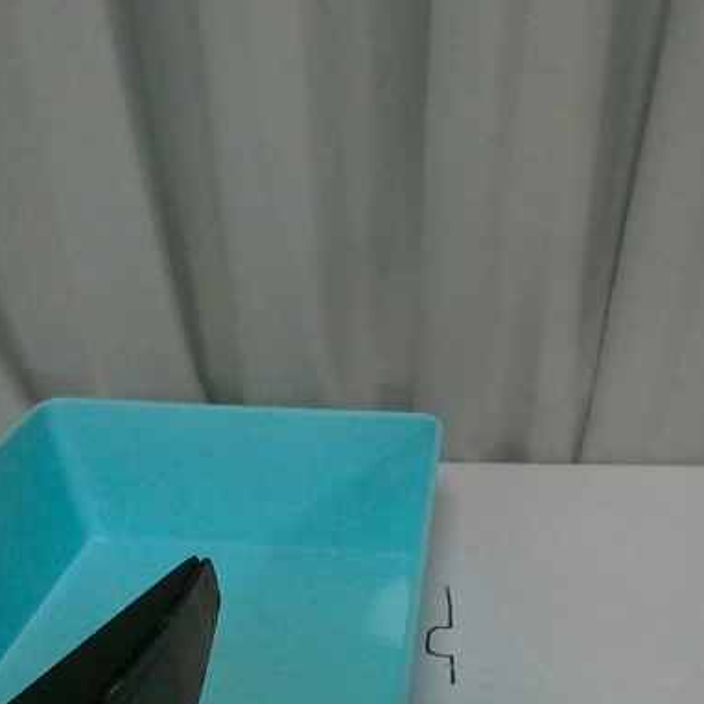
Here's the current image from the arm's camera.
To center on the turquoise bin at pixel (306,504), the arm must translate left.
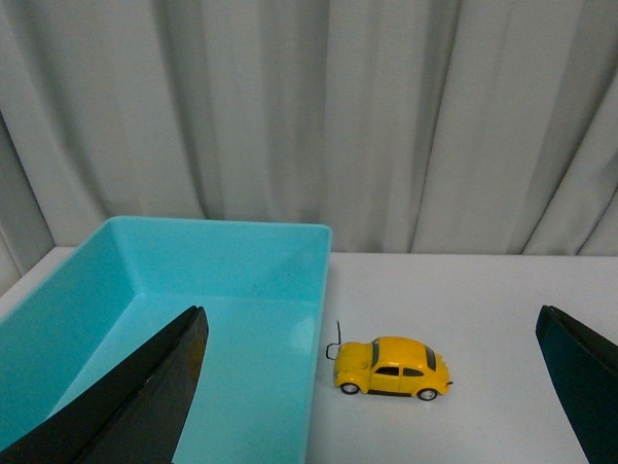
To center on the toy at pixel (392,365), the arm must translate right.
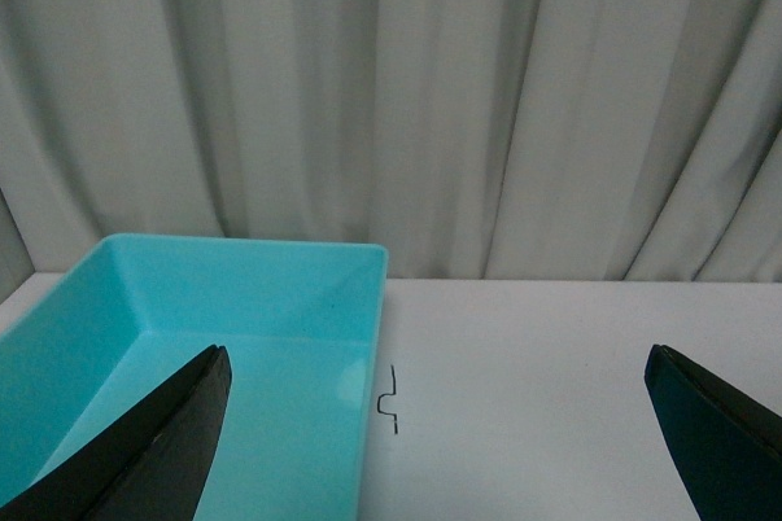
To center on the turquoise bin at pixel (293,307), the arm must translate left.
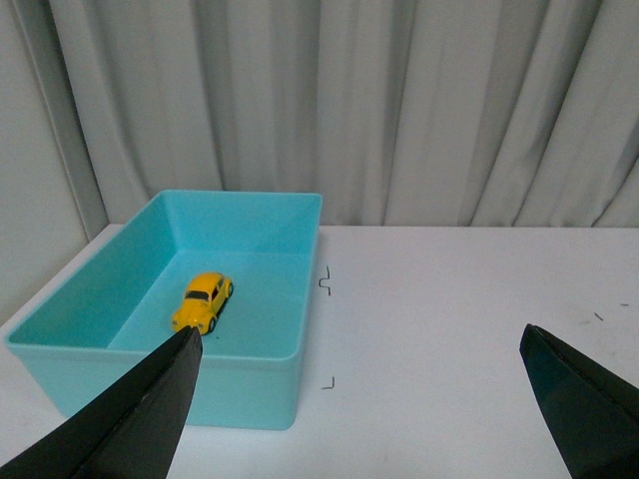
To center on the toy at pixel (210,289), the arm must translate left.
